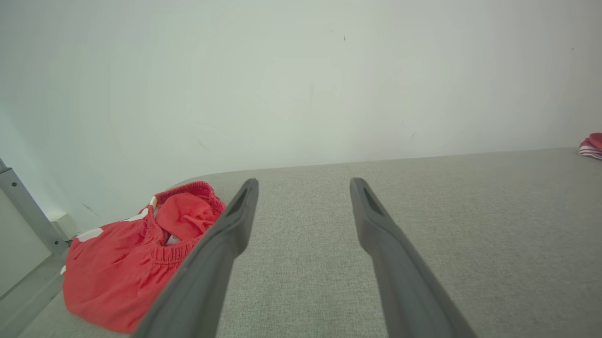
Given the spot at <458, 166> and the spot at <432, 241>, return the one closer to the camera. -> the spot at <432, 241>
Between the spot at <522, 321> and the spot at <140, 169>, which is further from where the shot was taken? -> The spot at <140, 169> sits farther back.
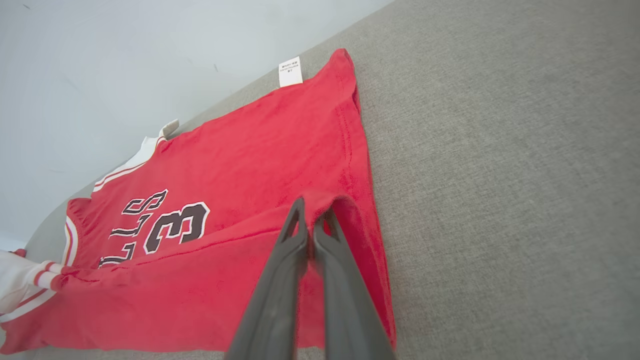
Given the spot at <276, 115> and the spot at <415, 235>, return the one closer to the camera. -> the spot at <415, 235>
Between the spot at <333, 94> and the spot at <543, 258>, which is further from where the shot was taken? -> The spot at <333, 94> sits farther back.
